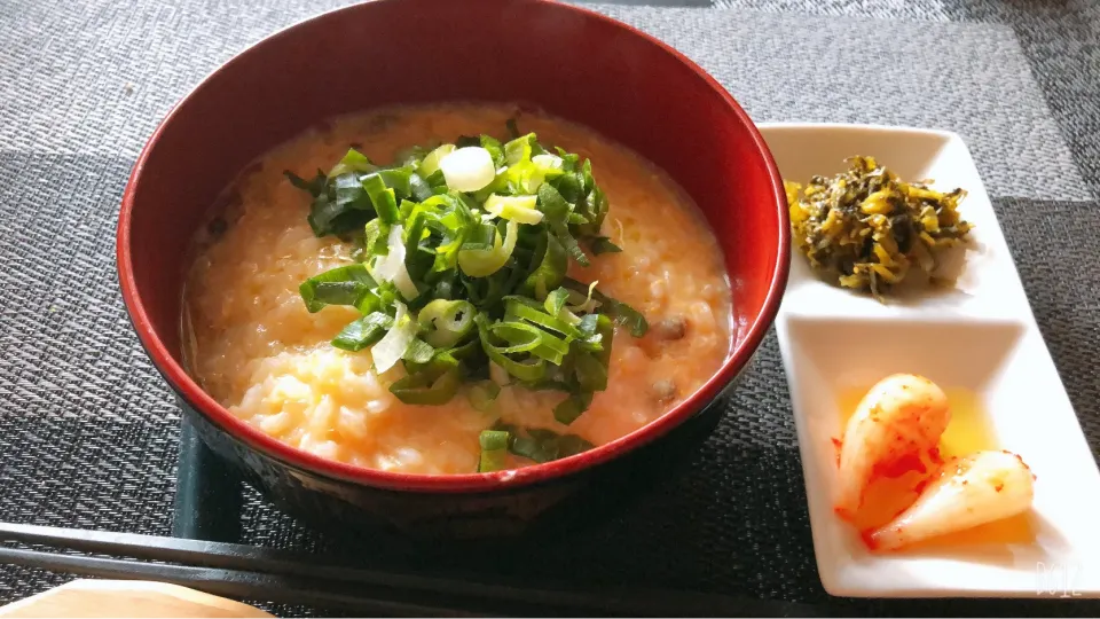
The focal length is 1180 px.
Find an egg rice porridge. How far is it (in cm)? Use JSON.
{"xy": [454, 292], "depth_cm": 24.0}
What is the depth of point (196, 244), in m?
0.265
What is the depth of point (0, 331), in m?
0.287
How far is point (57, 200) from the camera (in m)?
0.319
